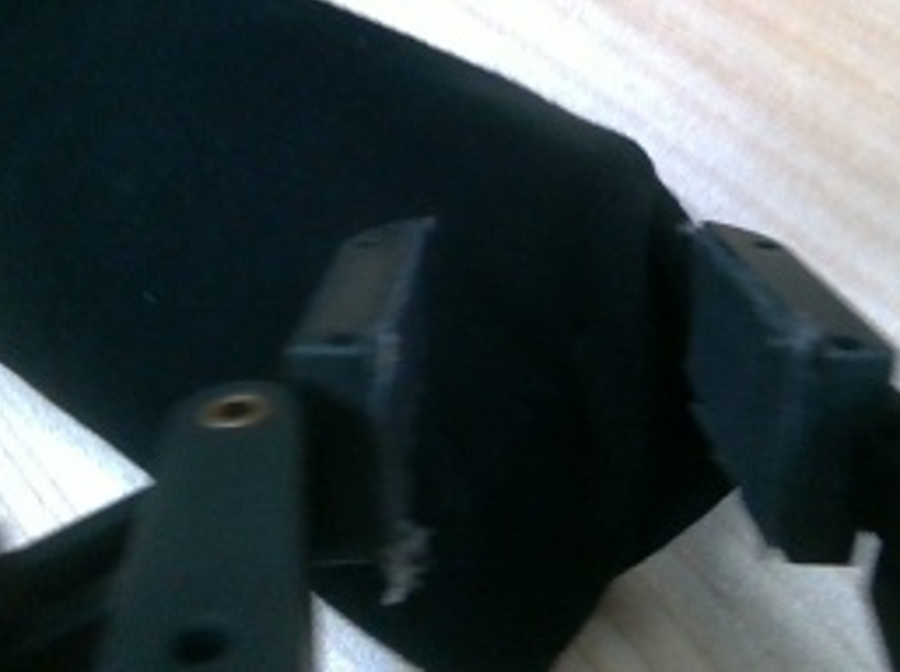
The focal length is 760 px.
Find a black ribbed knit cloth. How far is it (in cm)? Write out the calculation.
Pixel: (82, 134)
Opposite edges: (71, 407), (334, 11)
Span in the image = √((334 - 71)² + (407 - 11)²) = 475 px
Actual span ≈ 8.3 cm
Distance from the camera = focal length × actual span / span in the image = 760 × 8.3 / 475 = 13.3 cm
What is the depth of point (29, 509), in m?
0.12
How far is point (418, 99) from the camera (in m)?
0.13
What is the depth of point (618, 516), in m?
0.10
